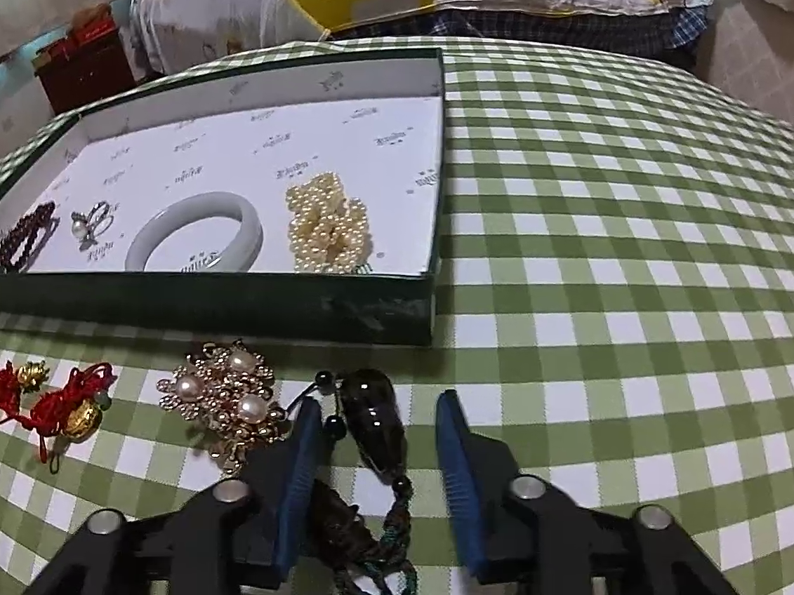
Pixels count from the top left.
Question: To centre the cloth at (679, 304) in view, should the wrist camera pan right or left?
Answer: right

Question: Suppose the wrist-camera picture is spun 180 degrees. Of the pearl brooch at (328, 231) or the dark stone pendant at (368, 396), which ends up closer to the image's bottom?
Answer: the pearl brooch

